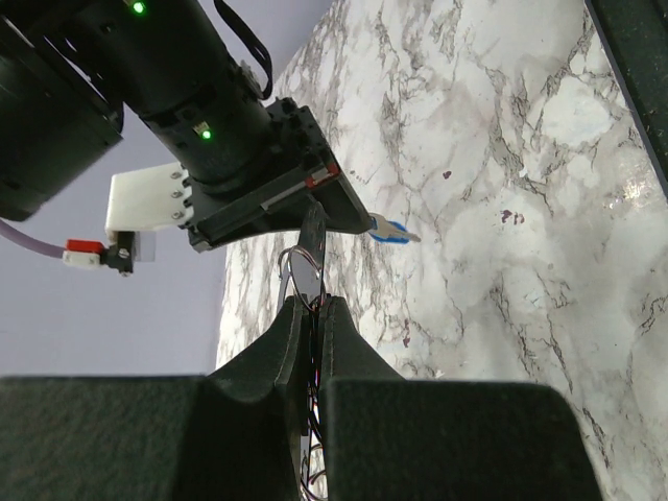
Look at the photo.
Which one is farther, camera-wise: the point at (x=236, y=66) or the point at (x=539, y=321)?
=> The point at (x=539, y=321)
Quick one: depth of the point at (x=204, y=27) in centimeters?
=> Around 17.9 cm
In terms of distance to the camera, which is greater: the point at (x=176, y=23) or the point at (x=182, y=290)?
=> The point at (x=182, y=290)
